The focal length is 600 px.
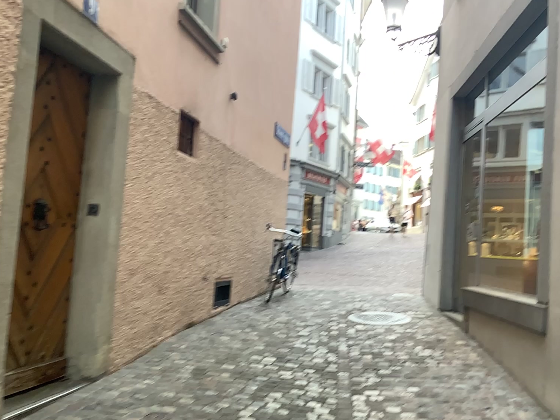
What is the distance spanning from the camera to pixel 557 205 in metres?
3.62

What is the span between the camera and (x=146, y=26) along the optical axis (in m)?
4.65

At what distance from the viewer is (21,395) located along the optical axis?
365 cm

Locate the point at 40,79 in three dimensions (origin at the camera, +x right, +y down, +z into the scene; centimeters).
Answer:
(-147, -80, 372)

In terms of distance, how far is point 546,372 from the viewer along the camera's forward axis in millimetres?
3687

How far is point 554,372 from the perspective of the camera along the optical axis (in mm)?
3547

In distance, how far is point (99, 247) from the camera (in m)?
4.17

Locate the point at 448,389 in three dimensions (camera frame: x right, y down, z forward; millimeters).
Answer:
(1194, 1272, 4182)

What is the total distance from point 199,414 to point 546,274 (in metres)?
2.37

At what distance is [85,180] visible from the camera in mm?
4166

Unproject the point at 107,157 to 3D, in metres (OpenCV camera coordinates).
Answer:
(-1.22, -0.37, 4.29)

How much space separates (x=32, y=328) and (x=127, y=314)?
91cm

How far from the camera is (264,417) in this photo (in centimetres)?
358

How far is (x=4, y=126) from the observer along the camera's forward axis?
303cm
